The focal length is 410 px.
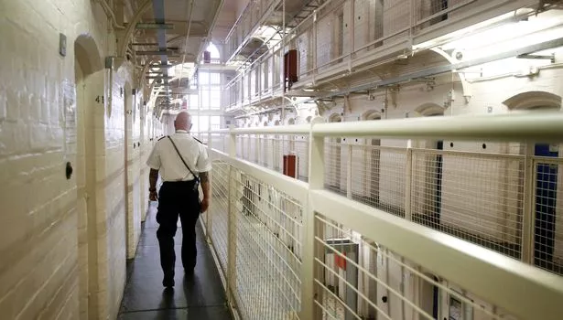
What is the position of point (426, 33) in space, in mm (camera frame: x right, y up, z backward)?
(1657, 1453, -4711)

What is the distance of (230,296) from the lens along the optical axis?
11.9 ft

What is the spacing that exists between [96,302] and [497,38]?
4570 mm

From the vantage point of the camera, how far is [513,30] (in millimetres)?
4207

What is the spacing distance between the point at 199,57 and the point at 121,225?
11.4 feet

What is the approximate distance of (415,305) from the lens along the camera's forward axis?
95cm

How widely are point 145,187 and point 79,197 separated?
6.05 metres

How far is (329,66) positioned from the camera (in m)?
8.92

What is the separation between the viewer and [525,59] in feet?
13.3

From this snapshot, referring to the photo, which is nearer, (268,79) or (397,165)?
(397,165)

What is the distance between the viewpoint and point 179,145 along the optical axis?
423 centimetres

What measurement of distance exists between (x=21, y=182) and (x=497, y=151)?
177 inches

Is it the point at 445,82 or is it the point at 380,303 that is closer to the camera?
the point at 445,82

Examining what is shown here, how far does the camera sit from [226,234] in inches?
160

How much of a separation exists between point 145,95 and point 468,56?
583cm

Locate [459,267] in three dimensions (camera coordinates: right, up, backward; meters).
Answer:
(0.34, -0.21, -0.79)

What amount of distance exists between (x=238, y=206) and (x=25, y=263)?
178 centimetres

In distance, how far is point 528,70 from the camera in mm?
3996

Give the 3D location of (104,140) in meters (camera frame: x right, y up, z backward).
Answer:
(-1.36, 0.15, -3.17)

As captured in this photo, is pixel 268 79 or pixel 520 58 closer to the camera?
pixel 520 58

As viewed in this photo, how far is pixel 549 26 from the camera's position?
378 cm

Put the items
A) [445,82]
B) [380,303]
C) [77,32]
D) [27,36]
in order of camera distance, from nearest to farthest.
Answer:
[27,36] → [77,32] → [445,82] → [380,303]

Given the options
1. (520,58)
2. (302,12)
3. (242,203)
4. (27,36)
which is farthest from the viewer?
(302,12)
